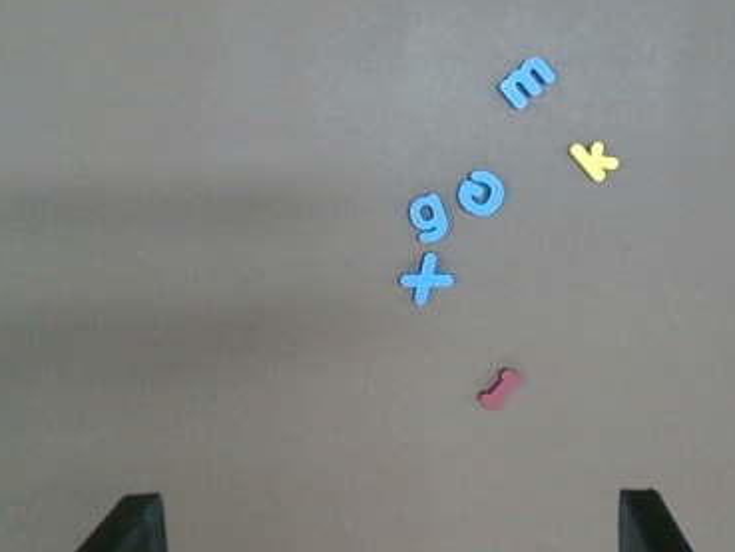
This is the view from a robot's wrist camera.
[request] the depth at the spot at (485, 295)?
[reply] about 56.5cm
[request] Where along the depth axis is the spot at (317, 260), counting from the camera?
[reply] about 55.8cm
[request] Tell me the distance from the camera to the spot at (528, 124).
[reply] about 54.0cm
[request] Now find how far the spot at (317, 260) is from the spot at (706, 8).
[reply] about 33.5cm
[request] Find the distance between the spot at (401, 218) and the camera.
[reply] about 55.3cm
